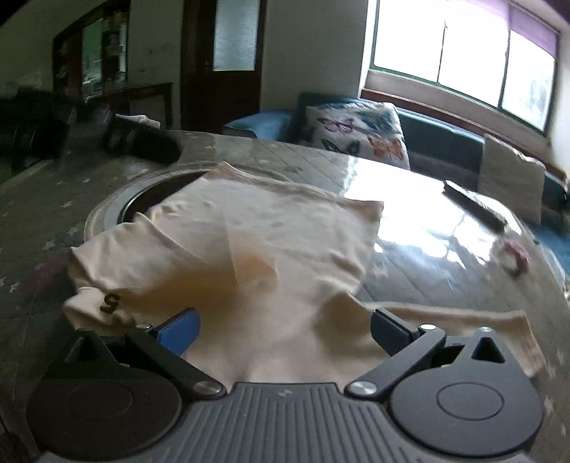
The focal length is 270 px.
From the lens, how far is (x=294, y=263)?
279mm

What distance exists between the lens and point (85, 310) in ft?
0.567

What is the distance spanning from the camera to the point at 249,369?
172 mm

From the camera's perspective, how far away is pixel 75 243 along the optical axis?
274 millimetres

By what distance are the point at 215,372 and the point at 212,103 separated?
265.8cm

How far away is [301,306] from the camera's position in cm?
22.9

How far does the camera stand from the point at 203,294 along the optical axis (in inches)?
8.61

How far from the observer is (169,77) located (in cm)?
202.5

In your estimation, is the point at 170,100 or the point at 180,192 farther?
the point at 170,100

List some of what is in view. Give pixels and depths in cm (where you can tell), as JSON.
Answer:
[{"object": "sleeve", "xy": [463, 317], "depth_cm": 22.8}, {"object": "cream T-shirt", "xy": [257, 256]}]

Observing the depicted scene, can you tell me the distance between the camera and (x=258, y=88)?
2.013 meters

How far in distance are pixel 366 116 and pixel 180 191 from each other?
52.87 inches

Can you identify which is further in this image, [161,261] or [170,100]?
[170,100]

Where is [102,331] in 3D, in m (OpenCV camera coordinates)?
(-0.151, 0.069, 0.174)

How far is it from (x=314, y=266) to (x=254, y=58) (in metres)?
2.532

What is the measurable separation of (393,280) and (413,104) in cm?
222.8

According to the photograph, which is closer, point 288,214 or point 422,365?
point 422,365

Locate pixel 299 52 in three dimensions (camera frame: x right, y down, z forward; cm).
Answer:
(10.5, -146.9, 160.8)
